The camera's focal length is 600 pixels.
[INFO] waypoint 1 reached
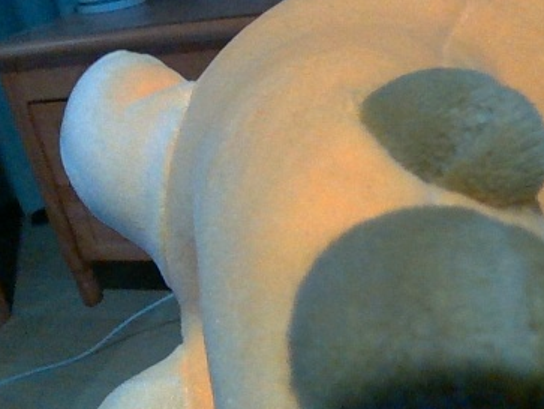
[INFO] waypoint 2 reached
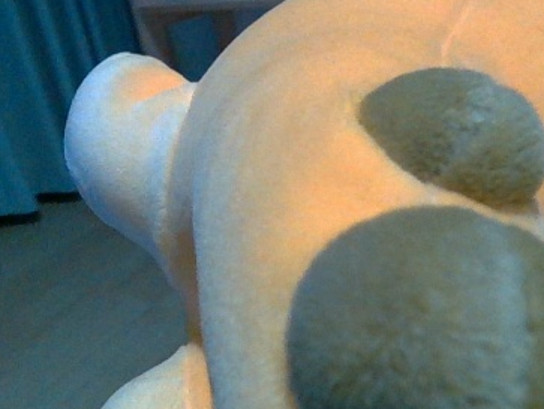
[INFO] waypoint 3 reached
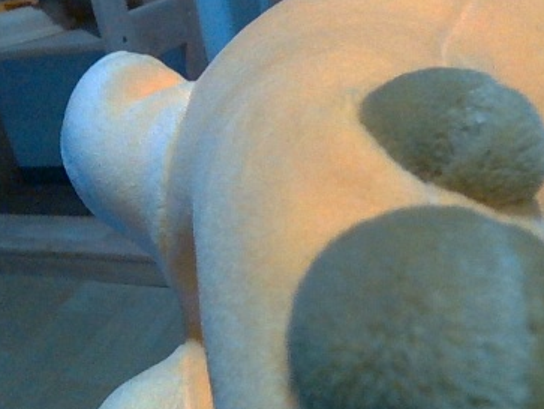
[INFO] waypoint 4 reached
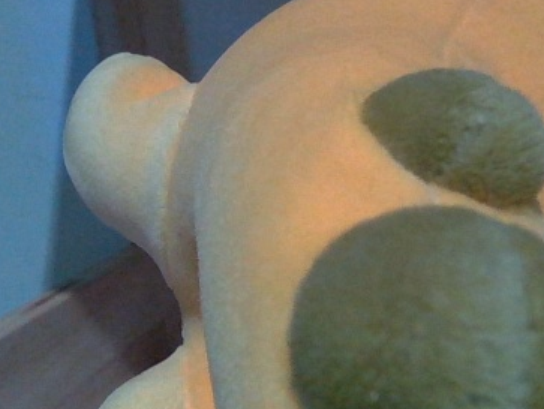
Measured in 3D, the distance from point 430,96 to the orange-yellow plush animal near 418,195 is 12 mm.
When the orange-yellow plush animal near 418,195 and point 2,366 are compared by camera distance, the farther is point 2,366.
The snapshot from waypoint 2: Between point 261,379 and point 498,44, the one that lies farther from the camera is point 498,44.
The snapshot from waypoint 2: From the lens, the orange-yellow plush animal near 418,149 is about 68 mm away.
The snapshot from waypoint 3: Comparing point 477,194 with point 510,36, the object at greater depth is point 510,36.
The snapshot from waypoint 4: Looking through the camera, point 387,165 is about 65 mm away.
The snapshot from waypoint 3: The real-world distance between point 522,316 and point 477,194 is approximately 16 mm.
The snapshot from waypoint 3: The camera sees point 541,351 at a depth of 54 mm.
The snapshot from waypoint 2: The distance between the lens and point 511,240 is 62 mm.
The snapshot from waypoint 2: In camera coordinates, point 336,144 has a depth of 70 mm.
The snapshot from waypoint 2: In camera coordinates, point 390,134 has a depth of 69 mm.
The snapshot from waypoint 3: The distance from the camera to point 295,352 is 64 mm.
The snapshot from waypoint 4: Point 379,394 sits 52 mm from the camera.
